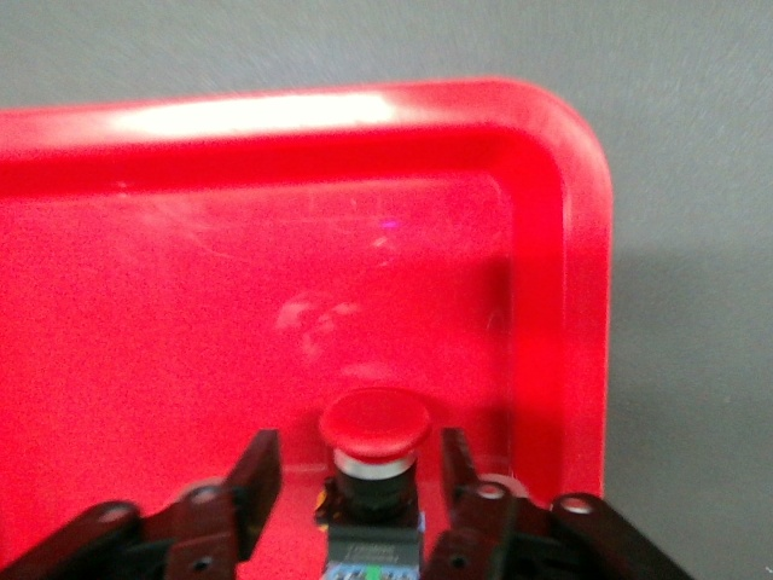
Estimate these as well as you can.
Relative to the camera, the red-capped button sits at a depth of 0.16 m.
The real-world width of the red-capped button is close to 0.04 m.
